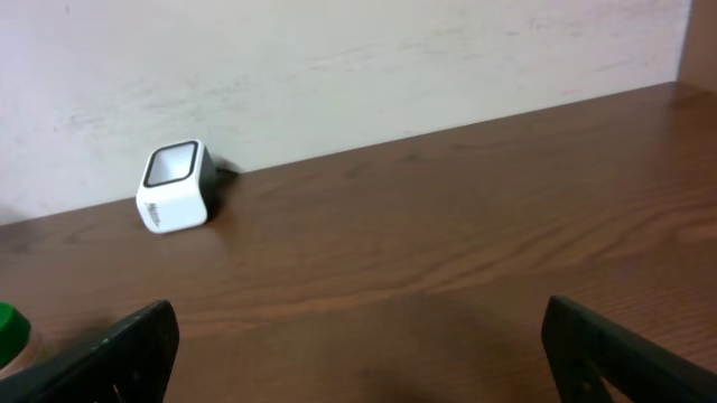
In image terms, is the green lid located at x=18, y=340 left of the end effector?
Yes

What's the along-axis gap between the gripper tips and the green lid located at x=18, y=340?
130 mm

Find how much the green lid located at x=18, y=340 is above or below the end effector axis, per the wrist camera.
Down by 139 mm

